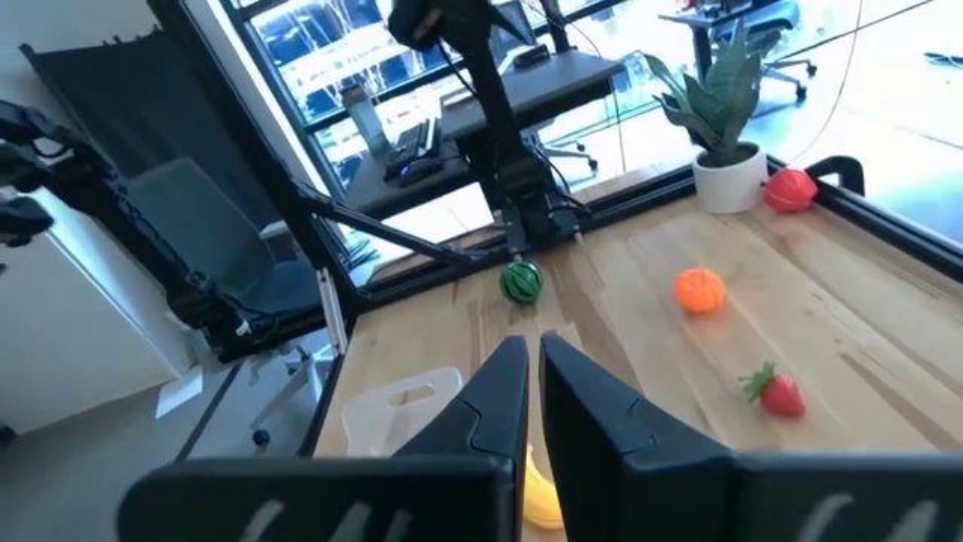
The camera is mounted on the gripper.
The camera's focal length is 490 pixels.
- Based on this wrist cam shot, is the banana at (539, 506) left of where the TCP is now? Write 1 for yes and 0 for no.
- 0
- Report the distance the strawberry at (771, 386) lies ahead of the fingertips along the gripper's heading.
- 0.269 metres.
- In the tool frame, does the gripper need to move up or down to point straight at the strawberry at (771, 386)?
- Down.
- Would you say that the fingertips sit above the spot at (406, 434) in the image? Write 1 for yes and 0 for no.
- 1.
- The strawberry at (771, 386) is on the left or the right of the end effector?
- Right.
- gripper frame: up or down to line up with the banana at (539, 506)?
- Down.
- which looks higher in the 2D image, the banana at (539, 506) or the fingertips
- The fingertips.
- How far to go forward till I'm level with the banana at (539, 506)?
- 0.224 metres.
